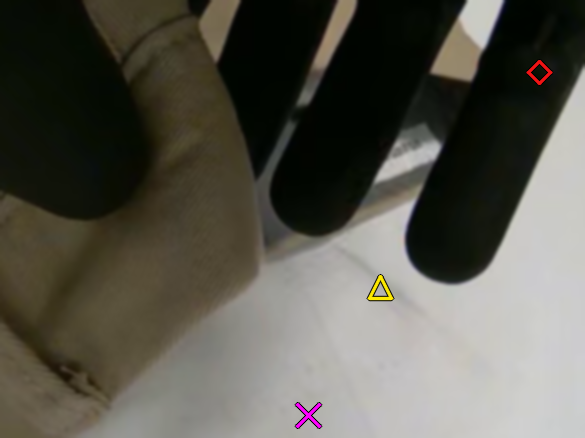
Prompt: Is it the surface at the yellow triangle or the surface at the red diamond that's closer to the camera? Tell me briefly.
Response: The surface at the red diamond sits closer.

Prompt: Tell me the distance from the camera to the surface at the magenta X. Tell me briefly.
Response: Estimated at 22.8 cm.

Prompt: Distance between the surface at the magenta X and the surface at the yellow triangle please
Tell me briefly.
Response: Around 6.5 cm.

